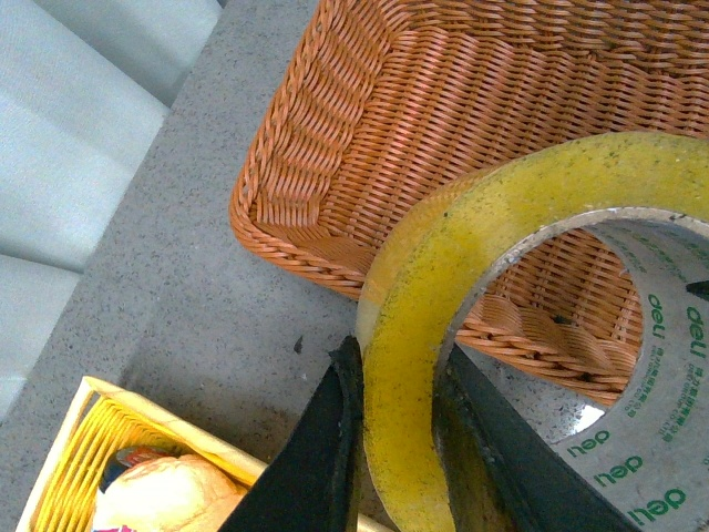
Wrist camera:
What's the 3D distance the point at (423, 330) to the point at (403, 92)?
~26.5 cm.
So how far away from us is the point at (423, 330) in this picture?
~8.6 cm.
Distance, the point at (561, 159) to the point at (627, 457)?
~9.1 cm.
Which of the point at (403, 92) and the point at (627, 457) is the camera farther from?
The point at (403, 92).
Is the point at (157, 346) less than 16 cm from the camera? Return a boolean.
False
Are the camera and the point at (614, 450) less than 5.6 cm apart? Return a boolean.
False
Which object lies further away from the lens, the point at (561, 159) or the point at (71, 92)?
The point at (71, 92).
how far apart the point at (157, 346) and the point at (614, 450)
~30.8 cm.
